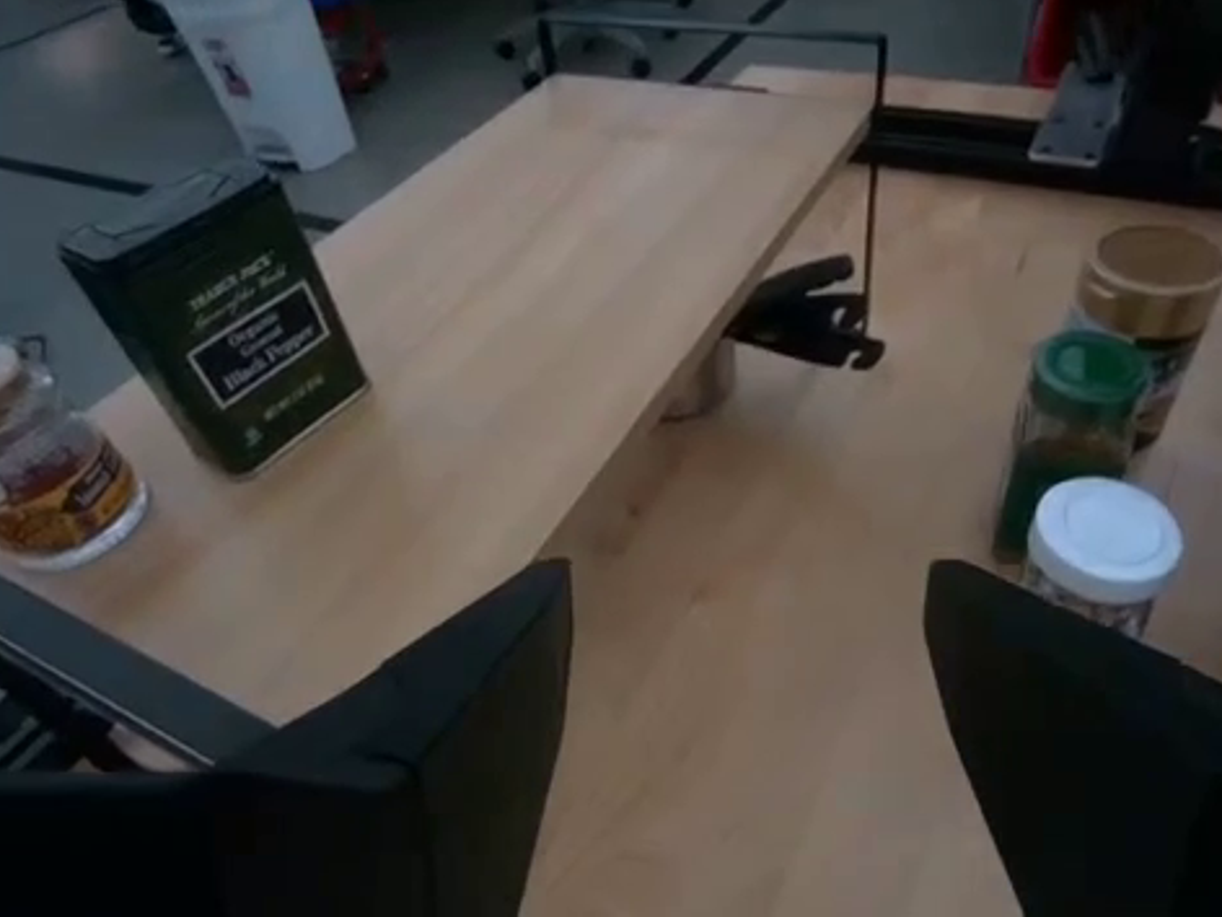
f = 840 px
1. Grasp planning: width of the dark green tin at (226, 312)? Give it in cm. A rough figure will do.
Just about 6 cm.
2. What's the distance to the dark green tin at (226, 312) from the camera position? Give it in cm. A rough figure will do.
It's about 25 cm away.
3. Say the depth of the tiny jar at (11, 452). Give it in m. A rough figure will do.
Roughly 0.23 m from the viewpoint.
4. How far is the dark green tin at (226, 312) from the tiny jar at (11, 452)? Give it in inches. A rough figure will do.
Close to 3 in.
